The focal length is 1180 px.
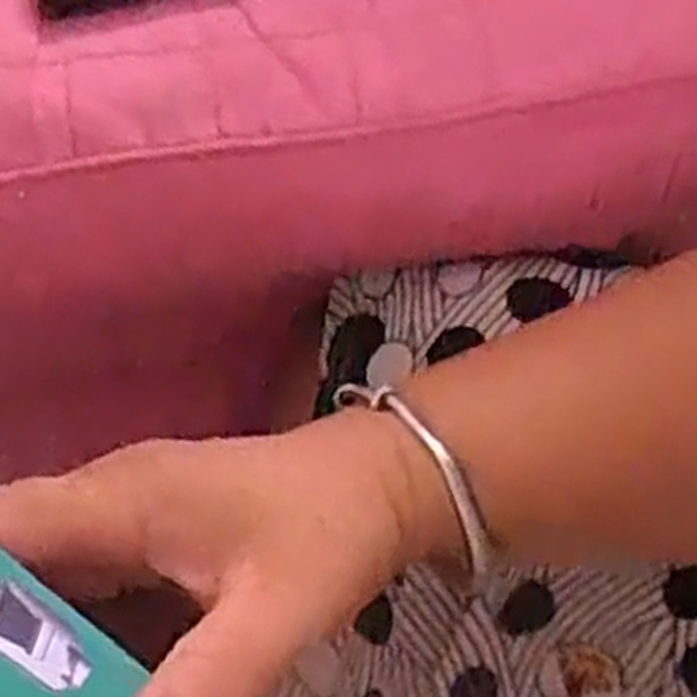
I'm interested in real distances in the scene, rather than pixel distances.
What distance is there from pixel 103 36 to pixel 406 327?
15.0 centimetres

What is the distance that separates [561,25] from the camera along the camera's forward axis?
1.375ft

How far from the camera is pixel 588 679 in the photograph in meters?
0.422

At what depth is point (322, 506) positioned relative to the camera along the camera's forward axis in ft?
1.039

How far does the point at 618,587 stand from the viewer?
41.5cm

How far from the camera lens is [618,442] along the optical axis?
376mm

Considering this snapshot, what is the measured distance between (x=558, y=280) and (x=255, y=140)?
126mm

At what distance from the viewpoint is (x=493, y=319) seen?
0.422 m

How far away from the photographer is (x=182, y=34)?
38.8 cm

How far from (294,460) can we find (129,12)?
0.543 ft

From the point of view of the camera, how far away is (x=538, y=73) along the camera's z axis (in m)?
0.411

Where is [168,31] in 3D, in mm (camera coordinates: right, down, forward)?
(-61, -107, 388)

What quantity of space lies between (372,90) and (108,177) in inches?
3.69

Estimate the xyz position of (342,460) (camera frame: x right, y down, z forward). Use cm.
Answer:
(-0.2, 3.1, 33.2)

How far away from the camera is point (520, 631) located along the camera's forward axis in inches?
16.80

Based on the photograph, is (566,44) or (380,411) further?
(566,44)

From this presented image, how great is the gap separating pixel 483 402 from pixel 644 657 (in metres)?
0.110

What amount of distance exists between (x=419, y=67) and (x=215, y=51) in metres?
0.070

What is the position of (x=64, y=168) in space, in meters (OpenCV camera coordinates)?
(-0.092, -0.058, 0.373)
